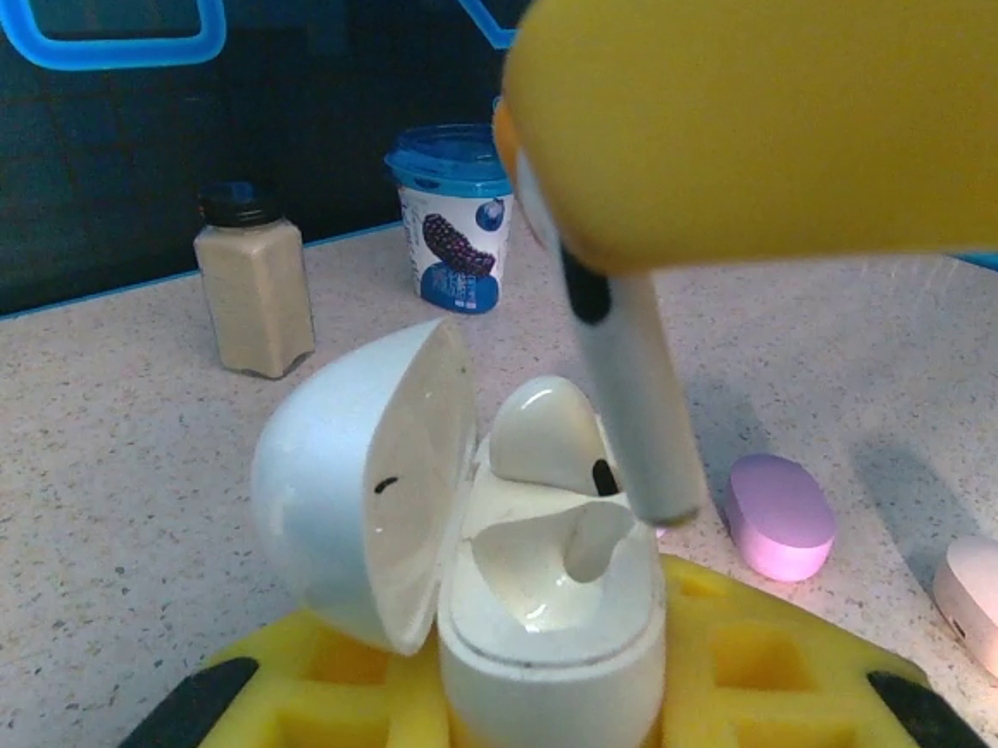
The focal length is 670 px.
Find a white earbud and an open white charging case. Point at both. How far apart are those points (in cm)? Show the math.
White earbud: at (635, 411), depth ~ 4.7 cm
Open white charging case: at (517, 617), depth ~ 6.0 cm
Difference across the image ~ 2.2 cm
Depth difference = 6.0 - 4.7 = 1.3 cm
Total distance = sqrt(difference across the image**2 + depth difference**2) = sqrt(2.2**2 + 1.3**2) = 2.6 cm
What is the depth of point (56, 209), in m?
0.463
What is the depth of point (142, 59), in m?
0.461
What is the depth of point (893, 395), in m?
0.410
